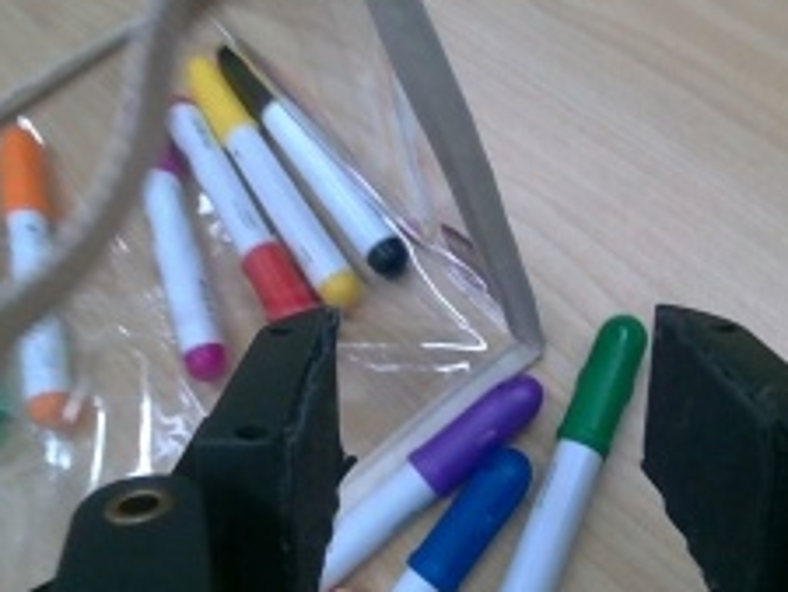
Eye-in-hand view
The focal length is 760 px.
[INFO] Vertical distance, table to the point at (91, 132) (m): 0.000
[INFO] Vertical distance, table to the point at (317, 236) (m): 0.016
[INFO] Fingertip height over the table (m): 0.139
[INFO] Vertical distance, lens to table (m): 0.243
